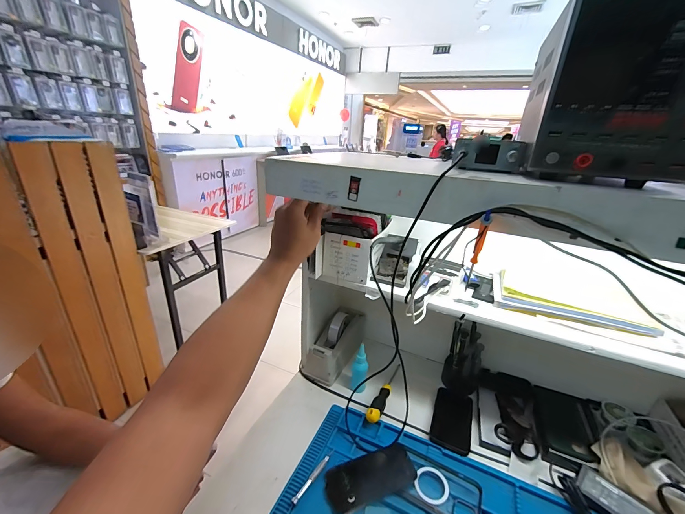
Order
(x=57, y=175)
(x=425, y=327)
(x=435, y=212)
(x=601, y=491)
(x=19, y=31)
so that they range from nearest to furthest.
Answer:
(x=435, y=212), (x=601, y=491), (x=425, y=327), (x=57, y=175), (x=19, y=31)

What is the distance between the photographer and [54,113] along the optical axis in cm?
194.3

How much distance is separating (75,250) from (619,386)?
5.591ft

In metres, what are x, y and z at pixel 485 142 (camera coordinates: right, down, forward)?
(0.196, -0.157, 0.401)

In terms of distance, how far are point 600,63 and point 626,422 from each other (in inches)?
26.30

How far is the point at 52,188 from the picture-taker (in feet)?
3.198

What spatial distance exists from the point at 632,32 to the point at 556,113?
81 mm

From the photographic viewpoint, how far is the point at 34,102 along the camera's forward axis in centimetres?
180.1

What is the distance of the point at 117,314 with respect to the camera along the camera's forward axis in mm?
1296

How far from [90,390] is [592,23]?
1706 mm

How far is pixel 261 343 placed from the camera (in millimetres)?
413

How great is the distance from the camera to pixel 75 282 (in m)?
1.125

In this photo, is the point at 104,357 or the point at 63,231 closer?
the point at 63,231

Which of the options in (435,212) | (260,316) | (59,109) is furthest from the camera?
(59,109)

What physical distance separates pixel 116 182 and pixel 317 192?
112.2 cm

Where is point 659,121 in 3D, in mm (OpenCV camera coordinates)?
(310, -133, 285)

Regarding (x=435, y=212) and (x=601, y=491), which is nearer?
(x=435, y=212)

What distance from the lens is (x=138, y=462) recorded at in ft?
0.813

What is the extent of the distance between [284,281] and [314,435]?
33.0 cm

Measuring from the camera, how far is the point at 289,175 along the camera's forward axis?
1.457 ft

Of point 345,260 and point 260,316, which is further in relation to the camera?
point 345,260

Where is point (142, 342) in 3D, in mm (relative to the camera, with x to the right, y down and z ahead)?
(-972, 414, 1422)

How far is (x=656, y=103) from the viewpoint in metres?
0.282
